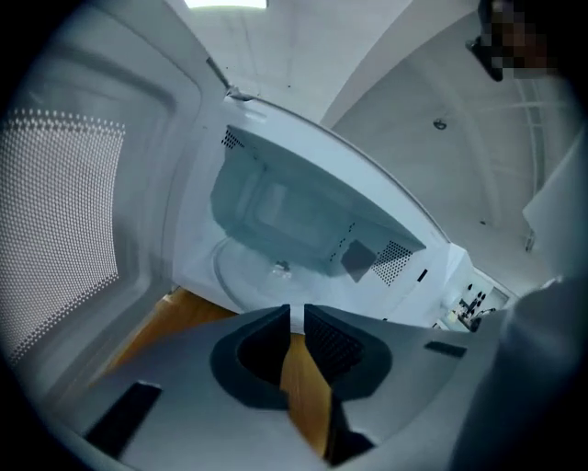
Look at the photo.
**Between the point at 358,189 and the point at 263,237, which is nearer the lens?**
The point at 358,189

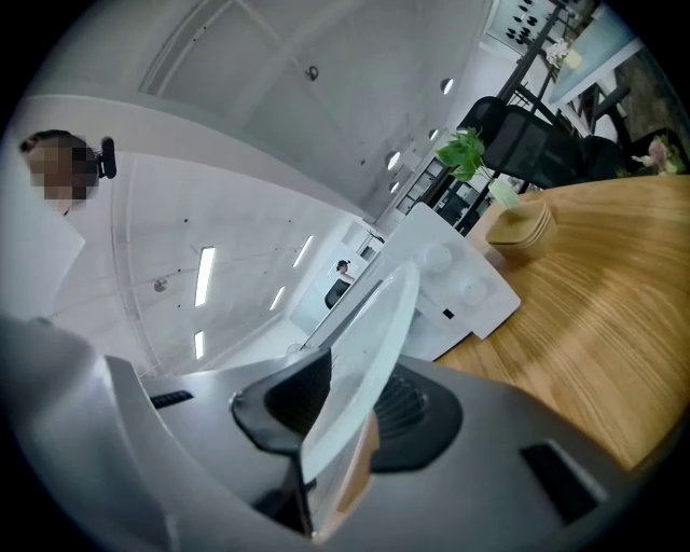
**Between the point at 218,314 and the point at 486,273, which is nearer the lens?**
The point at 486,273

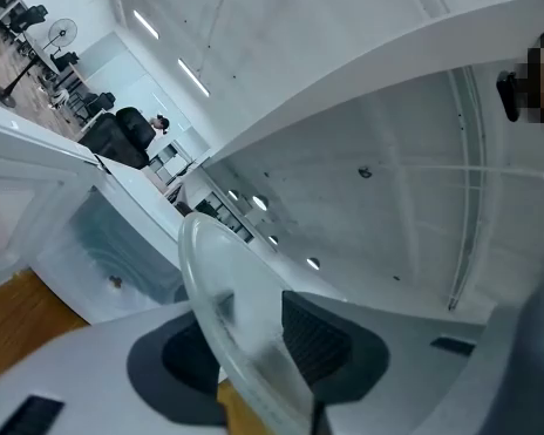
**Between the point at 285,55 and the point at 168,294, which is nearer the lens?**
The point at 168,294

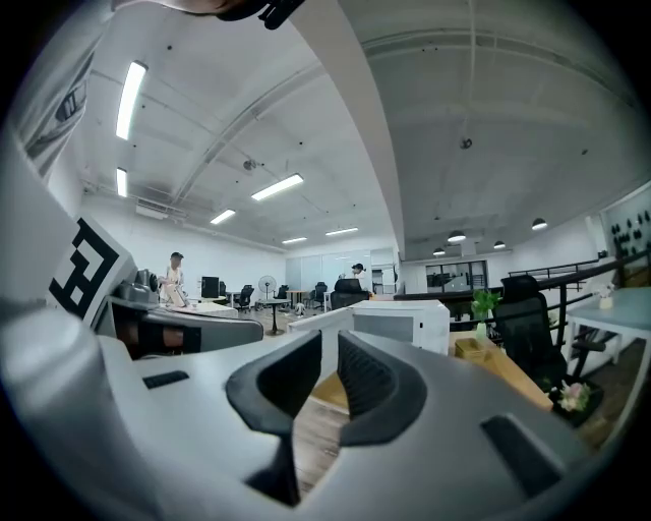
**Between the point at 454,266 and the point at 191,244, which is nearer the lens?**
The point at 191,244

